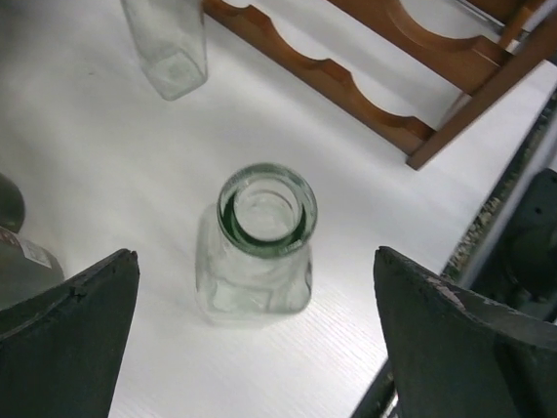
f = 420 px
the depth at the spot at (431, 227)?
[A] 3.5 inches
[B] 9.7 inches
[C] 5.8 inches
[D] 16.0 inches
D
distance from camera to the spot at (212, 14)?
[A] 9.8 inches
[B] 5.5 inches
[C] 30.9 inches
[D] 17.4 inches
D
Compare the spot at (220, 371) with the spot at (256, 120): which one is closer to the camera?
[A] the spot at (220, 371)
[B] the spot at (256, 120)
A
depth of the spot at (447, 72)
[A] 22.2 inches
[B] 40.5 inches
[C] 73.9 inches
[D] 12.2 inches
D
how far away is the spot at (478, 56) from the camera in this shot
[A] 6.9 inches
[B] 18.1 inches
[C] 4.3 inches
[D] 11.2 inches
D
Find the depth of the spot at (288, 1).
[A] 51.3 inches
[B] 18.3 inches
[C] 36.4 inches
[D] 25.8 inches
B
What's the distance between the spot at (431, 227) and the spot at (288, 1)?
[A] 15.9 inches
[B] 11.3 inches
B
